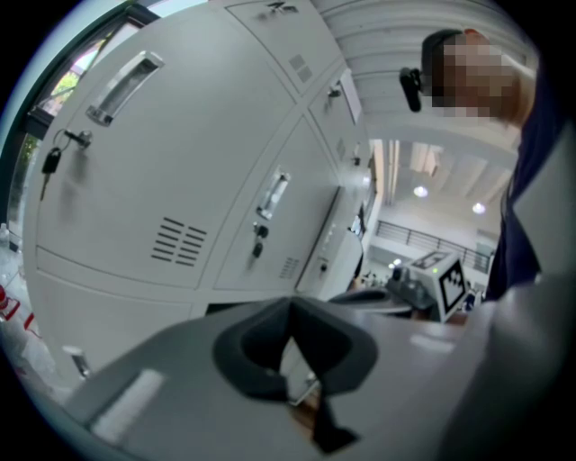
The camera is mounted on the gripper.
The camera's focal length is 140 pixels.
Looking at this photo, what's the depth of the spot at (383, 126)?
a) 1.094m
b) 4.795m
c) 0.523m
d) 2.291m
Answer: a)
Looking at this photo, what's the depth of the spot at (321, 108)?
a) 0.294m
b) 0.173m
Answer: a)
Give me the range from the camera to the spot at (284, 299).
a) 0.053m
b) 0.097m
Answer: b)
